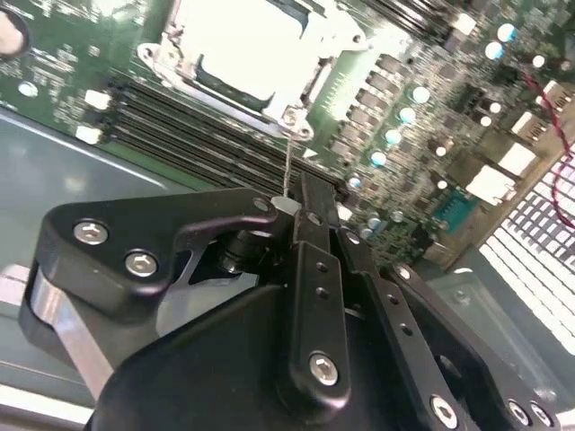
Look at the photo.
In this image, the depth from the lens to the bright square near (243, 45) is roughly 0.180 m.
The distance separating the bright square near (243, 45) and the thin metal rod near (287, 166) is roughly 0.071 m.
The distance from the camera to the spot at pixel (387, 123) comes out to 0.209 m.
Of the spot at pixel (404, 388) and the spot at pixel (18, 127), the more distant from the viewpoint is the spot at pixel (18, 127).
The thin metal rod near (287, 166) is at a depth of 0.216 m.
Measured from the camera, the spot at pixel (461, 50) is 0.191 m away.
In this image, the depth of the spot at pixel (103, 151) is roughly 0.210 m.
